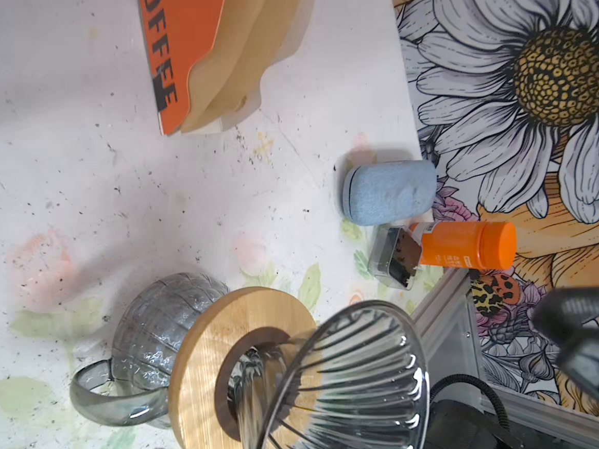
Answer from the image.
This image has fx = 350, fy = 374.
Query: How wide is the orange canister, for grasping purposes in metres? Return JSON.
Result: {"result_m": 0.050}
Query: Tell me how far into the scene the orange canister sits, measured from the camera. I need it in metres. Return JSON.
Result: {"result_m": 0.406}
